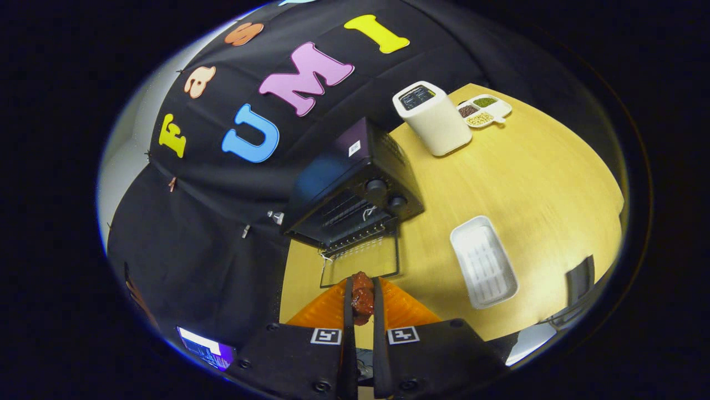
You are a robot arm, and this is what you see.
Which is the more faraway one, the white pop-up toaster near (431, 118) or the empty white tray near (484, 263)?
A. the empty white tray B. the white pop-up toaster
B

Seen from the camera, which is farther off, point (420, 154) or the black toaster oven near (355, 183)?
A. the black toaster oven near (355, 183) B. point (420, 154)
B

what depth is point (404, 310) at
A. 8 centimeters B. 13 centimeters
A

